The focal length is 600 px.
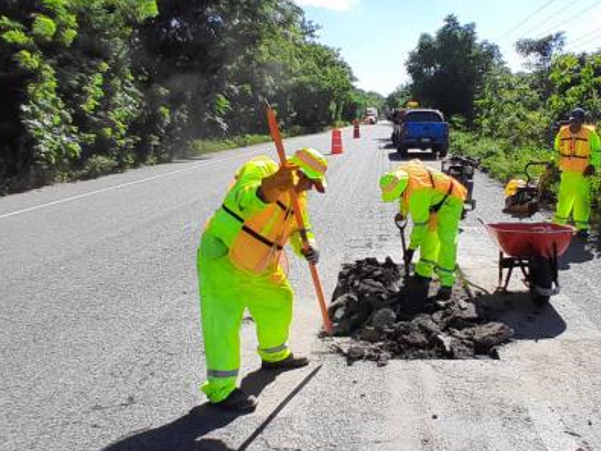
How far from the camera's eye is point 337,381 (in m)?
3.87

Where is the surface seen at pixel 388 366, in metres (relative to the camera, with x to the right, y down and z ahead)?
(0.61, 0.96, 4.04)

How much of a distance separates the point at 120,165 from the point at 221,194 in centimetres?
838

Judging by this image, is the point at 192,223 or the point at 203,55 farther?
the point at 203,55

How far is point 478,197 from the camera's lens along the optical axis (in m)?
11.5

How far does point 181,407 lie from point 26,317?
232 cm

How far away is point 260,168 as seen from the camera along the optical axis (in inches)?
149

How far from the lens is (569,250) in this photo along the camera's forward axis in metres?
7.30

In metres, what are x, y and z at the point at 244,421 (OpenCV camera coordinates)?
(-0.30, 1.10, 3.47)

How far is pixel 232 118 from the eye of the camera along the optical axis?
34.5 m

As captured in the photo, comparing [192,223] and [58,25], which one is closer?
[192,223]

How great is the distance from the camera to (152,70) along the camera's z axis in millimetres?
25152

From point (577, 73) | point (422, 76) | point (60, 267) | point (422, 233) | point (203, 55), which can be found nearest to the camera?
point (422, 233)

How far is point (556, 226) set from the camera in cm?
532

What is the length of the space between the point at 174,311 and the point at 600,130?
831 centimetres

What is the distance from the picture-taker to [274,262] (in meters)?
3.93

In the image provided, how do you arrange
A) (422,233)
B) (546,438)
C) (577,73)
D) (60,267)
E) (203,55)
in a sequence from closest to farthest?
1. (546,438)
2. (422,233)
3. (60,267)
4. (577,73)
5. (203,55)

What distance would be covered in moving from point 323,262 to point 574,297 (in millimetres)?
2729

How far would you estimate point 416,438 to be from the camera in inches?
123

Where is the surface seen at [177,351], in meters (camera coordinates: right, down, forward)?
(-0.86, 0.90, 4.49)

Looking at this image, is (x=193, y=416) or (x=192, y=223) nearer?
(x=193, y=416)

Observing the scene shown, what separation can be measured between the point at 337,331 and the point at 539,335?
1.60 metres

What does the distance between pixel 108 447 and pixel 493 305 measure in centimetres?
342
